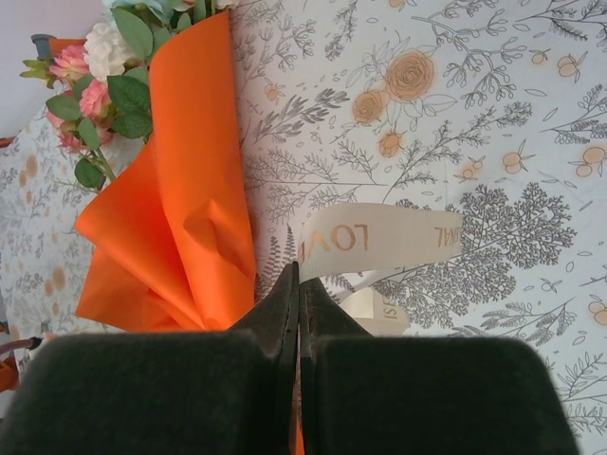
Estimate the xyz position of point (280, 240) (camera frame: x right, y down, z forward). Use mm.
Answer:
(-25, 14, 375)

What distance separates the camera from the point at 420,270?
0.305m

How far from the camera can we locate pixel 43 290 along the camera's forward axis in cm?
63.8

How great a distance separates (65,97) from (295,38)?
0.991 feet

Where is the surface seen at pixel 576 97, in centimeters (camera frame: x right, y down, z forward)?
(18.1, -8.6, 24.6)

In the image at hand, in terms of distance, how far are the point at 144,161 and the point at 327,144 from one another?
0.187 meters

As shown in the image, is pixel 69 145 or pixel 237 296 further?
pixel 69 145

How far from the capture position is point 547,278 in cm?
25.9

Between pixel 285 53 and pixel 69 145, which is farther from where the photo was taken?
pixel 69 145

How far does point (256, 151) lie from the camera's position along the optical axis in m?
0.386

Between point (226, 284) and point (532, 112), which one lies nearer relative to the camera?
point (532, 112)

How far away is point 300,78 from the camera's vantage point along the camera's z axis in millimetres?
355

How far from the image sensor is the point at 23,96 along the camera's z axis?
597 mm

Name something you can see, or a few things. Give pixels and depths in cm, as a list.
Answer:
- orange paper (180, 209): 32.0 cm

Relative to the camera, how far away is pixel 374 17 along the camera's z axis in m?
0.315

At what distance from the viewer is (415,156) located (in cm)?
30.3

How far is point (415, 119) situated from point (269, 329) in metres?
0.263

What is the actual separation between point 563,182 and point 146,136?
39.5 cm
